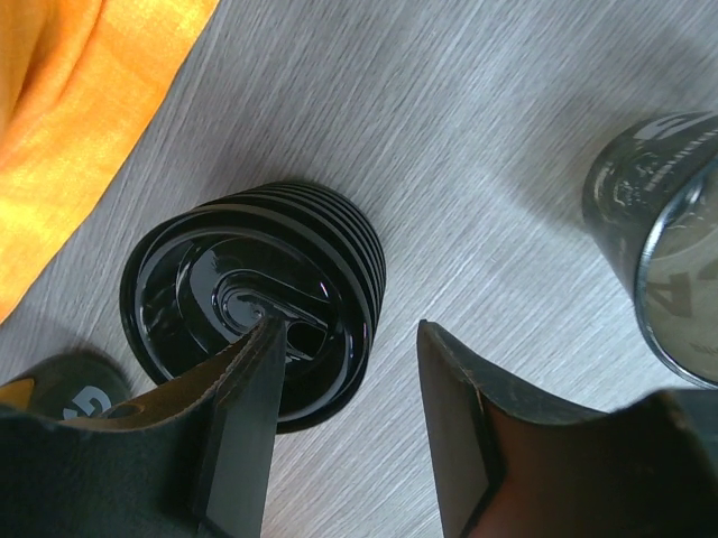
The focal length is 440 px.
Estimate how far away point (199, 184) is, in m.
0.227
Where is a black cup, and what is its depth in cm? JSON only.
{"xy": [287, 251], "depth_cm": 13.8}
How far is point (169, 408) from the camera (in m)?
0.072
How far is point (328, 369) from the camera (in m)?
0.157
